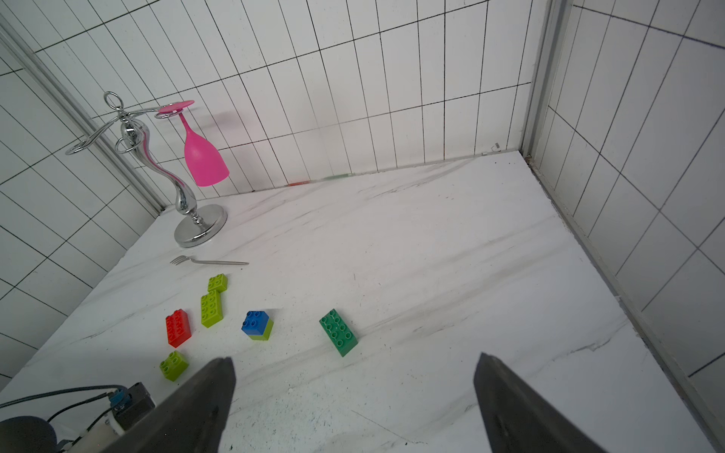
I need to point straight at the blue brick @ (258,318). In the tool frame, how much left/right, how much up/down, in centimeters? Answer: left by 16.4 centimeters / down by 23.4 centimeters
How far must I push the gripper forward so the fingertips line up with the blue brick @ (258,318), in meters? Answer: approximately 0.257 meters
